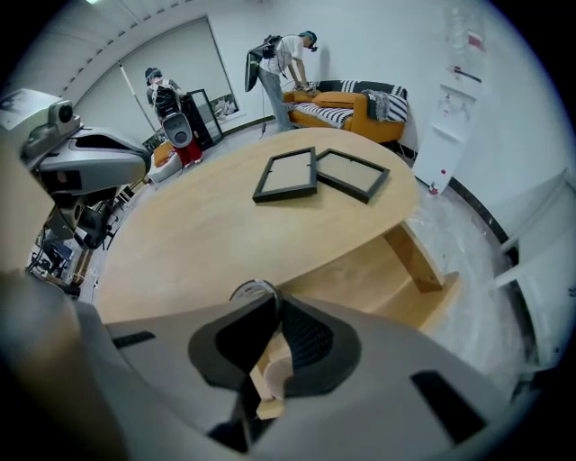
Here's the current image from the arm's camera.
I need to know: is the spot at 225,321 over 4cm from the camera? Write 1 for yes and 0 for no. 1
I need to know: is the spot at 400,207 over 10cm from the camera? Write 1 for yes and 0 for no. 1
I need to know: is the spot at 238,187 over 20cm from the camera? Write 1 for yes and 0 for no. 1
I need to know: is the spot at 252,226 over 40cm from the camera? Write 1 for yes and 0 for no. 0
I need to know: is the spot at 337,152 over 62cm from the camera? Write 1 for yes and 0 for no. 0
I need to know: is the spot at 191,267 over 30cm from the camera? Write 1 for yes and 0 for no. 0
